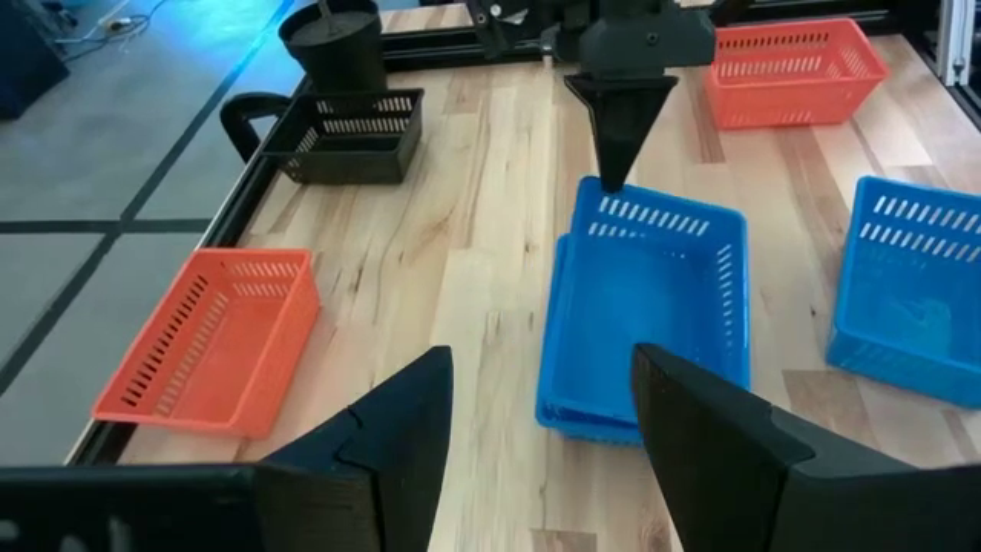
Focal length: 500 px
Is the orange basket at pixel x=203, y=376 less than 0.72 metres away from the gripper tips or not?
Yes.
